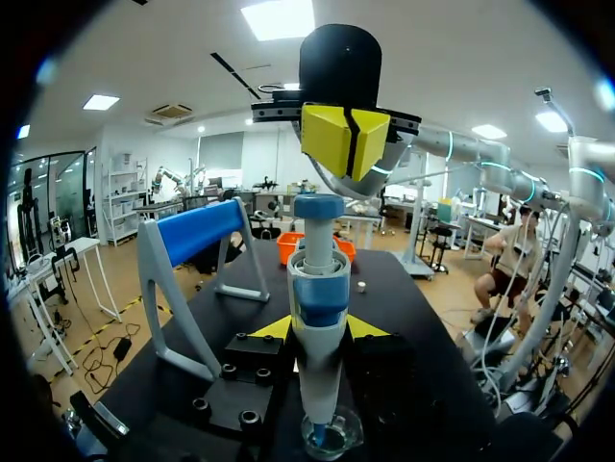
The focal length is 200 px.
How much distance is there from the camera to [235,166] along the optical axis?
17.708 ft

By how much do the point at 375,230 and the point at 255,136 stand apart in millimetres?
4228

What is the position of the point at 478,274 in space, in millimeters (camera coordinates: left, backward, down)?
(-2556, -2461, 546)

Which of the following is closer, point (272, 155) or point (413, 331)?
point (413, 331)

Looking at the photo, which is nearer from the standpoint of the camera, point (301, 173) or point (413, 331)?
point (413, 331)

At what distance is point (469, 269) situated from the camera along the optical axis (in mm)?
2643

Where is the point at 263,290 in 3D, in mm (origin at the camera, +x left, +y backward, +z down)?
(141, -519, 133)

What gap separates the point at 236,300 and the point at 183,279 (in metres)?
1.972

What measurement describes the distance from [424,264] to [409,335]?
99.21 inches

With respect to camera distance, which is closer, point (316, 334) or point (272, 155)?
point (316, 334)

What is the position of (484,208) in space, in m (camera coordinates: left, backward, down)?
(-4.154, -3.740, -0.789)

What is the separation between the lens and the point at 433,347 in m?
0.357

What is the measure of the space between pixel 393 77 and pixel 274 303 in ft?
9.974

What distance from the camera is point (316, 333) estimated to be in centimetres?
10.0

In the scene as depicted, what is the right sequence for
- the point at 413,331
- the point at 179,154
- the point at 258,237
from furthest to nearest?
1. the point at 179,154
2. the point at 258,237
3. the point at 413,331

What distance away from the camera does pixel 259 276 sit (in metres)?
0.511

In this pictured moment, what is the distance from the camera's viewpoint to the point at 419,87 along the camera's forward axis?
6.761 ft

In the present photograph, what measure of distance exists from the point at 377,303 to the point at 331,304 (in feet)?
1.671

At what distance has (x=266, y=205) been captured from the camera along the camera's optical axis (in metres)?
4.190

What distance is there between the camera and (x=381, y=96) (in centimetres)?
272.0

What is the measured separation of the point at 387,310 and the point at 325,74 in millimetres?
542

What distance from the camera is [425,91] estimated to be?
7.067ft

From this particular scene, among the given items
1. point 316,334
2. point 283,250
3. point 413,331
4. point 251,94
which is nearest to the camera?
point 316,334
